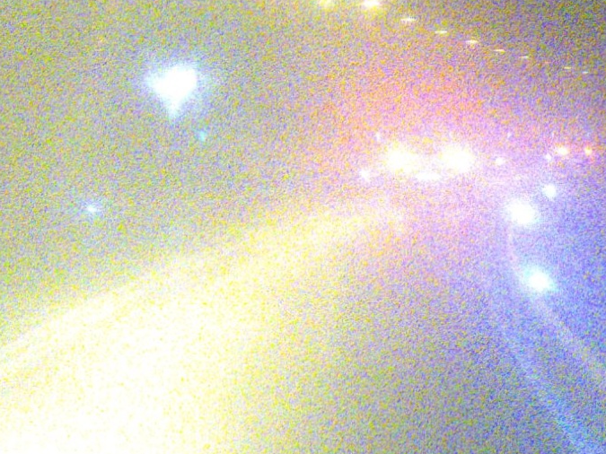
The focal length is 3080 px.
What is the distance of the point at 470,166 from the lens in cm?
6769

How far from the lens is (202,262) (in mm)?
35976

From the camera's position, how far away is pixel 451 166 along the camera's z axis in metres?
67.8

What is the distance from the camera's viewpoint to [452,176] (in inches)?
2663

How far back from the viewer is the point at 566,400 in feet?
59.7

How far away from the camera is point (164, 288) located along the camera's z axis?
29.5 m

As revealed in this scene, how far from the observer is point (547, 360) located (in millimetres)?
21102

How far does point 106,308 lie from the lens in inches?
1037
